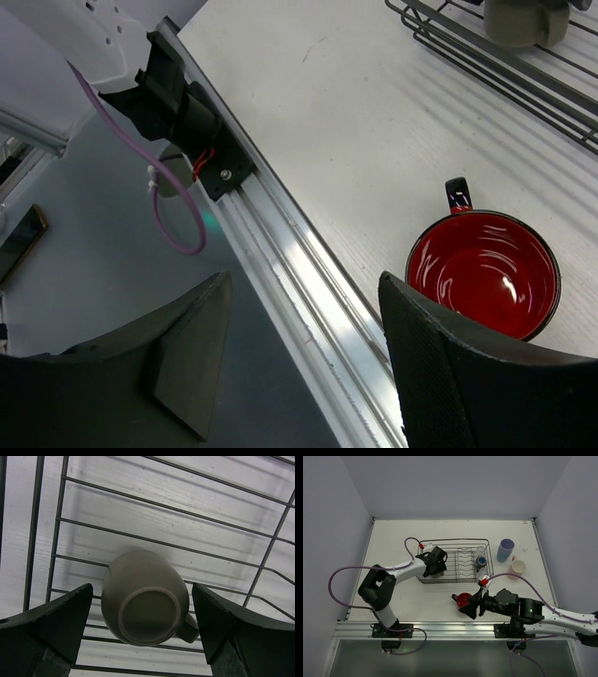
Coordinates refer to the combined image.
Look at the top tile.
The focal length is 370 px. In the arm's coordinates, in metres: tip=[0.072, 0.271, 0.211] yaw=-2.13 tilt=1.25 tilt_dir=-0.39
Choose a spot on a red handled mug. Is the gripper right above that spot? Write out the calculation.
Red handled mug: pixel (483, 273)
Going straight down, the gripper lands at: (411, 317)
Offset right in the picture ≈ 0.062 m
Offset up in the picture ≈ 0.028 m
Picture right, in the arm's axes = (cos(yaw), sin(yaw)) = (cos(-2.13), sin(-2.13)) = (-0.531, -0.848)
Picture up, in the arm's axes = (-sin(yaw), cos(yaw)) = (0.848, -0.531)
Move = offset right × picture right + offset up × picture up = 0.062 × (-0.531, -0.848) + 0.028 × (0.848, -0.531) = (-0.009, -0.067) m
New position = tip + move = (0.072, 0.271) + (-0.009, -0.067) = (0.063, 0.204) m
Length of the move = √((-0.009)² + (-0.067)²) = 0.068 m
Lined up (within 0.02 m)? 0.068 ≥ 0.02, so no
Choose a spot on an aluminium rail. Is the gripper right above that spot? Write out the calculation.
Aluminium rail: pixel (308, 270)
Going straight down, the gripper lands at: (411, 317)
Offset right in the picture ≈ -0.096 m
Offset up in the picture ≈ 0.050 m
Picture right, in the arm's axes = (cos(yaw), sin(yaw)) = (cos(-2.13), sin(-2.13)) = (-0.531, -0.848)
Picture up, in the arm's axes = (-sin(yaw), cos(yaw)) = (0.848, -0.531)
Move = offset right × picture right + offset up × picture up = -0.096 × (-0.531, -0.848) + 0.050 × (0.848, -0.531) = (0.093, 0.055) m
New position = tip + move = (0.072, 0.271) + (0.093, 0.055) = (0.165, 0.326) m
Length of the move = √(0.093² + 0.055²) = 0.108 m
Lined up (within 0.02 m)? 0.108 ≥ 0.02, so no
